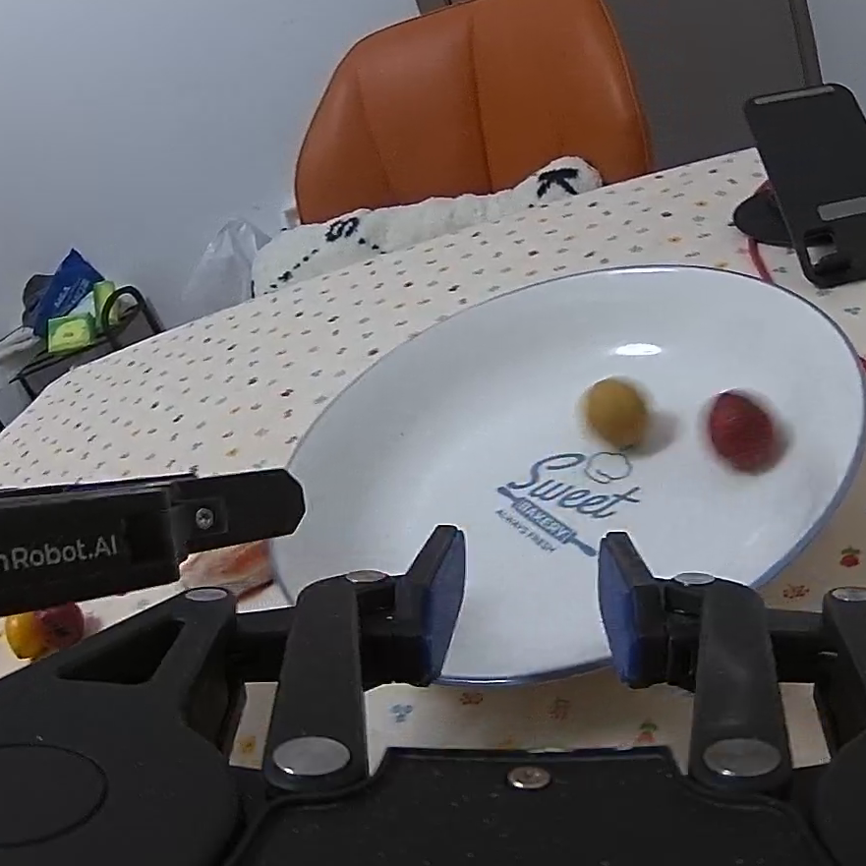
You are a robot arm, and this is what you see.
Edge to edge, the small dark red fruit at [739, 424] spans 0.02 meters.
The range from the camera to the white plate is 0.31 meters.
